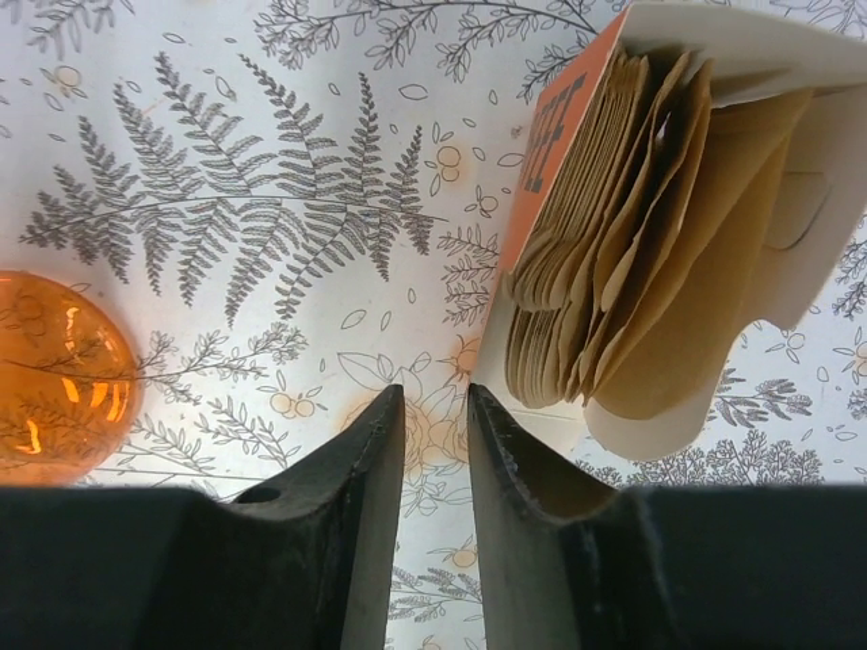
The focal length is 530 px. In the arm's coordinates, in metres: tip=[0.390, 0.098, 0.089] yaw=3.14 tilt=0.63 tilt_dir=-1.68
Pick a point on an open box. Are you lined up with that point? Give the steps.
Open box: at (814, 176)
Going straight down, the gripper lands at: (420, 331)
Error right in the picture ≈ 0.077 m
Error up in the picture ≈ 0.058 m
Picture right, in the arm's axes = (cos(yaw), sin(yaw)) = (cos(3.14), sin(3.14)) = (-1.000, 0.002)
Picture up, in the arm's axes = (-sin(yaw), cos(yaw)) = (-0.002, -1.000)
Move = error right * picture right + error up * picture up = 0.077 * (-1.000, 0.002) + 0.058 * (-0.002, -1.000) = (-0.077, -0.058) m
New position = tip + move = (0.390, 0.098) + (-0.077, -0.058) = (0.313, 0.040) m
Distance to move = sqrt((-0.077)^2 + (-0.058)^2) = 0.096 m
Lined up (within 0.02 m)? 0.096 >= 0.02, so no
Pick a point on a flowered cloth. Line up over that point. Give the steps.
Flowered cloth: at (244, 176)
Going straight down, the gripper lands at: (420, 331)
Error right in the picture ≈ -0.066 m
Error up in the picture ≈ 0.064 m
Picture right, in the arm's axes = (cos(yaw), sin(yaw)) = (cos(3.14), sin(3.14)) = (-1.000, 0.002)
Picture up, in the arm's axes = (-sin(yaw), cos(yaw)) = (-0.002, -1.000)
Move = error right * picture right + error up * picture up = -0.066 * (-1.000, 0.002) + 0.064 * (-0.002, -1.000) = (0.066, -0.064) m
New position = tip + move = (0.390, 0.098) + (0.066, -0.064) = (0.456, 0.034) m
Distance to move = sqrt(0.066^2 + (-0.064)^2) = 0.092 m
Lined up before moving (within 0.02 m)? 0.092 >= 0.02, so no
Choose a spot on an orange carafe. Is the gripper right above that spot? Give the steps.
Orange carafe: at (49, 366)
Going straight down, the gripper lands at: (420, 331)
Error right in the picture ≈ -0.154 m
Error up in the picture ≈ -0.010 m
Picture right, in the arm's axes = (cos(yaw), sin(yaw)) = (cos(3.14), sin(3.14)) = (-1.000, 0.002)
Picture up, in the arm's axes = (-sin(yaw), cos(yaw)) = (-0.002, -1.000)
Move = error right * picture right + error up * picture up = -0.154 * (-1.000, 0.002) + (-0.010) * (-0.002, -1.000) = (0.154, 0.010) m
New position = tip + move = (0.390, 0.098) + (0.154, 0.010) = (0.544, 0.108) m
Distance to move = sqrt(0.154^2 + 0.010^2) = 0.154 m
Lined up (within 0.02 m)? 0.154 >= 0.02, so no
